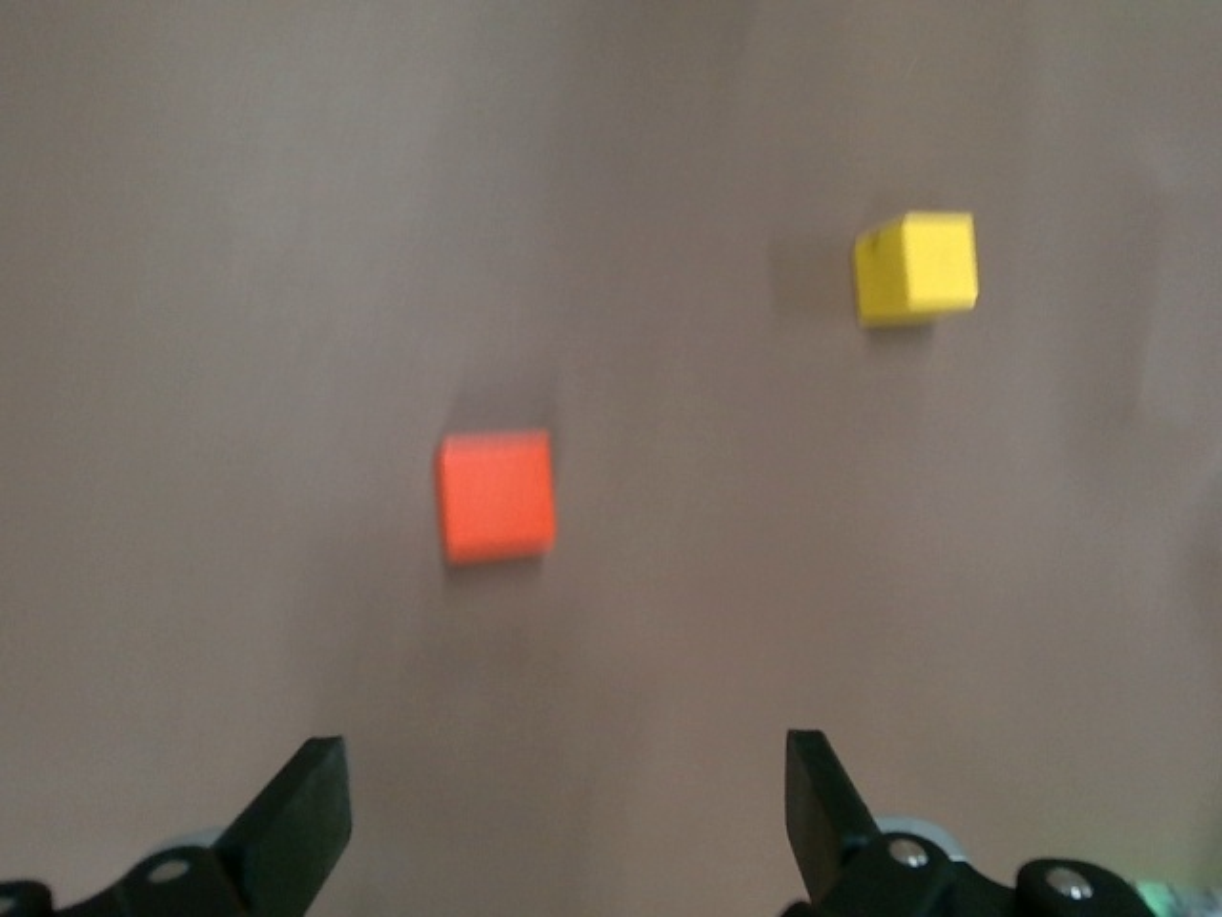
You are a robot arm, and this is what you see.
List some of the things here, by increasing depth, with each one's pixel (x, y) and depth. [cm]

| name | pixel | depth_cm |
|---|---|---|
| red cube | [495, 493] | 33.8 |
| yellow cube | [913, 268] | 41.2 |

